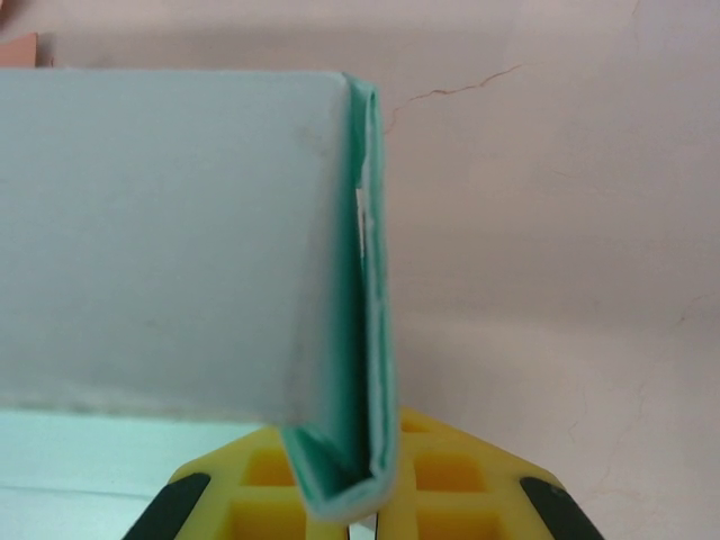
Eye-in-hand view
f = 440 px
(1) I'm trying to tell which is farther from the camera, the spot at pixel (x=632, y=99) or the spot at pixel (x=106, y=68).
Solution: the spot at pixel (x=106, y=68)
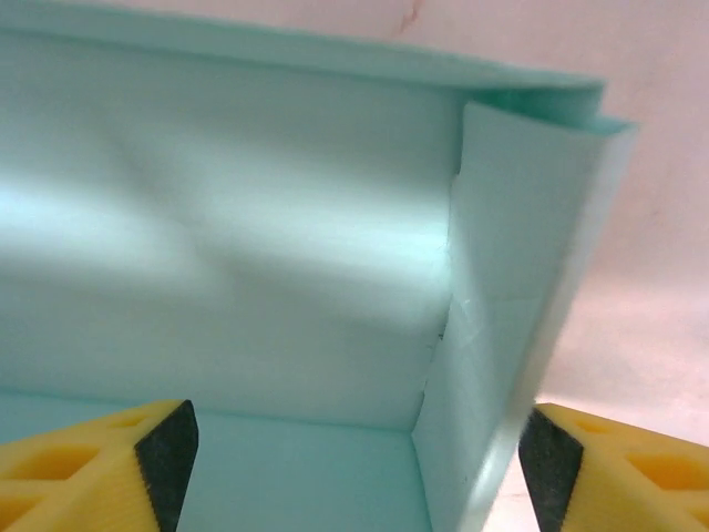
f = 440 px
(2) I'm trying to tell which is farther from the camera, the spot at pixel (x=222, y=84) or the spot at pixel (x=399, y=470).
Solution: the spot at pixel (x=399, y=470)
